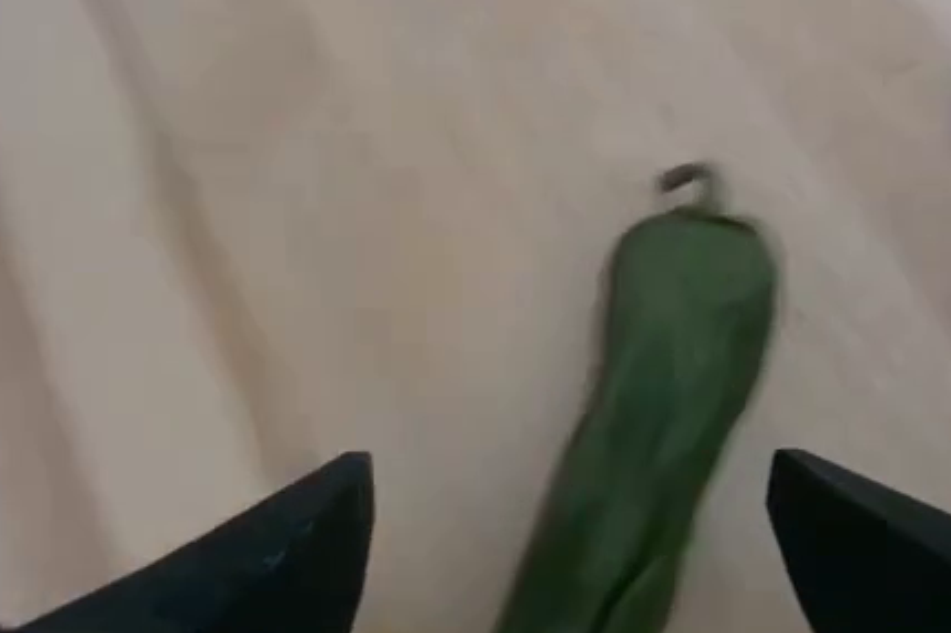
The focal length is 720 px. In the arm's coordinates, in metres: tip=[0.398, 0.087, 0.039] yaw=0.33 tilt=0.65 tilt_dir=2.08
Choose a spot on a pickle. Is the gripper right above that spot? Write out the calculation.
Pickle: pixel (642, 452)
Where the gripper would land: (574, 490)
Offset right in the image: about 0.012 m
Offset up in the image: about 0.007 m
Image right, in the arm's axes = (cos(yaw), sin(yaw)) = (cos(0.33), sin(0.33)) = (0.946, 0.324)
Image up, in the arm's axes = (-sin(yaw), cos(yaw)) = (-0.324, 0.946)
Move = offset right * image right + offset up * image up = 0.012 * (0.946, 0.324) + 0.007 * (-0.324, 0.946) = (0.009, 0.011) m
New position = tip + move = (0.398, 0.087) + (0.009, 0.011) = (0.407, 0.098) m
Distance to move = sqrt(0.009^2 + 0.011^2) = 0.014 m
Lined up (within 0.02 m)? 0.014 < 0.02, so yes
